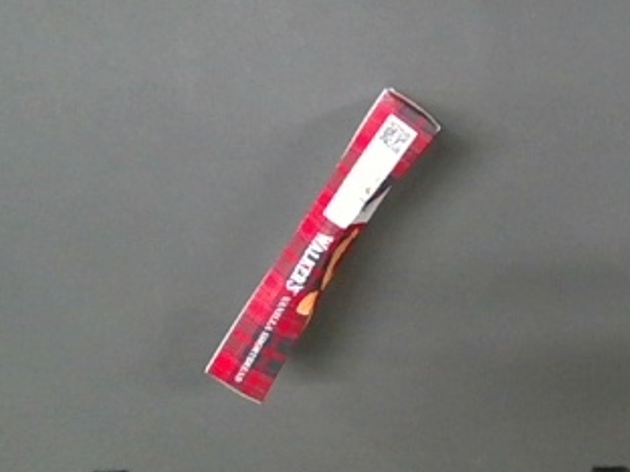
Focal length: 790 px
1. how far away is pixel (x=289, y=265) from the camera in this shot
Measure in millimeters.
515
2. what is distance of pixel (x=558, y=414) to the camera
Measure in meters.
0.578
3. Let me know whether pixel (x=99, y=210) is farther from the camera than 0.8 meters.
no
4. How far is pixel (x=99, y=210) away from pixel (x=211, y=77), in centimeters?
12.3
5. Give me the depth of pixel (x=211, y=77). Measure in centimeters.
55.9
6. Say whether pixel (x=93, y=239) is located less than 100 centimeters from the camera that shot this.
yes
